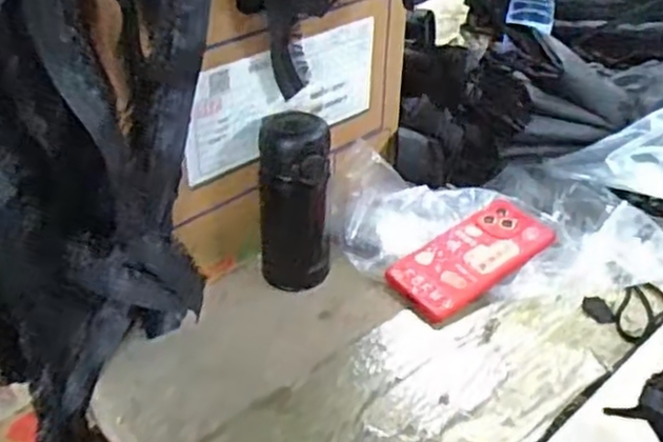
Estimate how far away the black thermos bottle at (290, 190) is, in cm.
65.2
